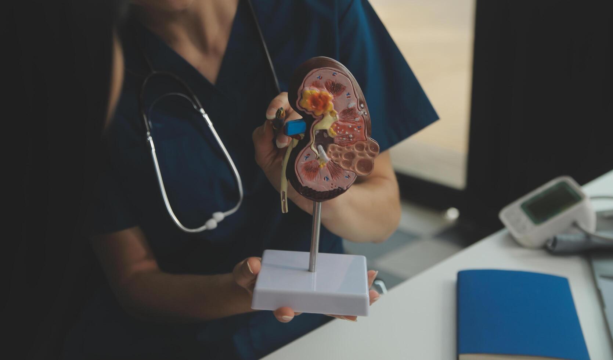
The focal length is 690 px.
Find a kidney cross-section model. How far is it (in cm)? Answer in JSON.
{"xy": [328, 130], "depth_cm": 61.0}
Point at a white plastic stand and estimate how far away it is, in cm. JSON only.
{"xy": [313, 287], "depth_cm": 62.9}
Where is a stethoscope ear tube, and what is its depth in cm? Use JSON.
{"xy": [155, 164], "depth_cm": 77.6}
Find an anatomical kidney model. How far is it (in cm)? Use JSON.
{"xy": [319, 180], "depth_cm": 62.0}
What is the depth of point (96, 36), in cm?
39.2
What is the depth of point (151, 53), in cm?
82.5
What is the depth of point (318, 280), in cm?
64.4
